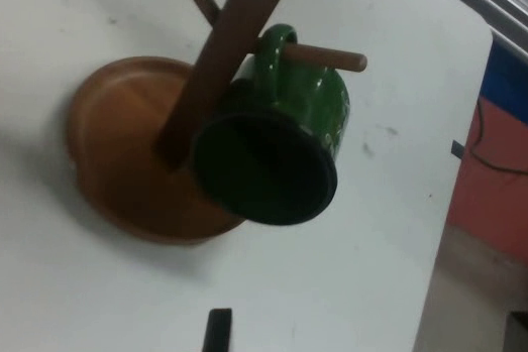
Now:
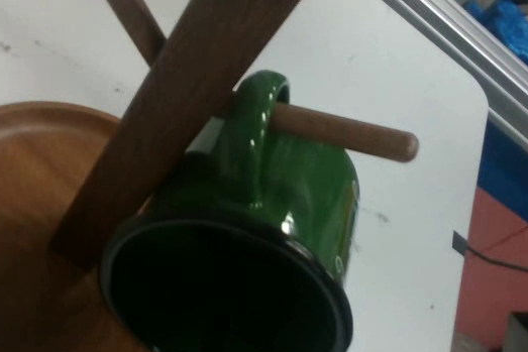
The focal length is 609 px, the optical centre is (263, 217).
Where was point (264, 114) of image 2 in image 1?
[277, 49]
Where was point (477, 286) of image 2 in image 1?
[516, 210]
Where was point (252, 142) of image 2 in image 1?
[271, 67]
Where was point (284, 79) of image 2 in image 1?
[291, 28]
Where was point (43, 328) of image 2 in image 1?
[155, 199]
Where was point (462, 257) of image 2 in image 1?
[459, 160]
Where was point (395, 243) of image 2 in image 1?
[402, 150]
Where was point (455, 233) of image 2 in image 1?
[455, 142]
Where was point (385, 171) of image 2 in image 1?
[395, 96]
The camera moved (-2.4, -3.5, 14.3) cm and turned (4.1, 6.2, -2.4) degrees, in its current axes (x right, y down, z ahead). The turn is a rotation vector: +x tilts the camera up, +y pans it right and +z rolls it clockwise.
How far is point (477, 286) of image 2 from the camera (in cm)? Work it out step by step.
Same point in image 1: (516, 210)
Lens distortion: small
Corrected for the turn = (516, 210) rotated by (-4.1, -6.2, 2.4) degrees = (441, 262)
Parallax in x = 441 - 477 = -36 px
Pixels from centre = 441 - 263 = 178 px
Depth = (focal length · move right - pixels from centre · move ahead) / parallax = (609 · (-2.4) - 178 · 14.3) / (-36) = (-1461.6 - 2545.4) / (-36) = -4007 / (-36) = 111.3 cm
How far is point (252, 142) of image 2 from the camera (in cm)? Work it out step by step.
Same point in image 1: (271, 67)
Lens distortion: small
Corrected for the turn = (271, 67) rotated by (-4.1, -6.2, 2.4) degrees = (211, 111)
Parallax in x = 211 - 252 = -41 px
Pixels from centre = 211 - 263 = -52 px
Depth = (focal length · move right - pixels from centre · move ahead) / parallax = (609 · (-2.4) - (-52) · 14.3) / (-41) = (-1461.6 - (-743.6)) / (-41) = -718 / (-41) = 17.5 cm
